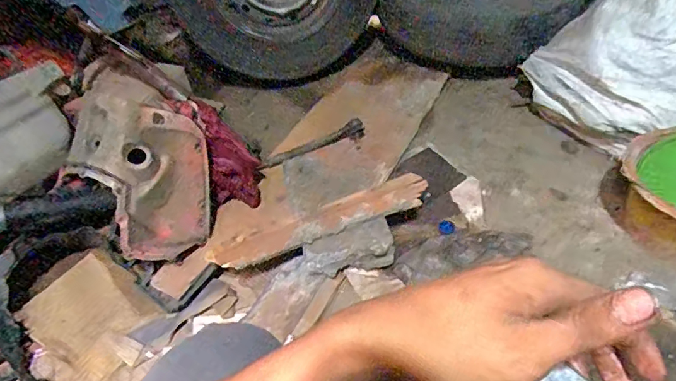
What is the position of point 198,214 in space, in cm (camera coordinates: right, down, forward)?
(-27.1, 4.6, 88.7)

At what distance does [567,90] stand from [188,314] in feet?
2.98

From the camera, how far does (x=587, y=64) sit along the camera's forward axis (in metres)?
0.96

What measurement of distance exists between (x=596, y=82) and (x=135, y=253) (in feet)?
3.21

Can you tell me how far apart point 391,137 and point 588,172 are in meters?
0.44

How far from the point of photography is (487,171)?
1029 millimetres

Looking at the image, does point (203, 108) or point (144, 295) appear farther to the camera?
point (203, 108)

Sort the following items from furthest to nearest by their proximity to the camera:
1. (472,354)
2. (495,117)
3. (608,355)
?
(495,117) > (608,355) > (472,354)

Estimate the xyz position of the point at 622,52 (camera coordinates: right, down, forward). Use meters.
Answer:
(0.559, -0.272, 0.897)

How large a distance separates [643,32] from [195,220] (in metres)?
0.92

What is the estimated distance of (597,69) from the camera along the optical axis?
94.3 centimetres

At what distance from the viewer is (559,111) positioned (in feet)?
3.41

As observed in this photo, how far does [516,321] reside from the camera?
21.2 centimetres

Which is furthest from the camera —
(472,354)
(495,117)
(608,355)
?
(495,117)

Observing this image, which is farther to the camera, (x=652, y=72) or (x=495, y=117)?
(x=495, y=117)

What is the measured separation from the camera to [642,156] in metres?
0.83

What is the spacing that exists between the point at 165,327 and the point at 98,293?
0.13 meters

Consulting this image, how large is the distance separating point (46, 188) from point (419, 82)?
889 millimetres

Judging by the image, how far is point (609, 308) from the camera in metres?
0.20

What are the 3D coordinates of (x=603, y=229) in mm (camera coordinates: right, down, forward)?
(521, 77, 896)

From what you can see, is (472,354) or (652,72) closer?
(472,354)

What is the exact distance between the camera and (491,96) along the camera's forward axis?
1.20 metres

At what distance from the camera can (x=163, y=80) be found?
0.91 metres
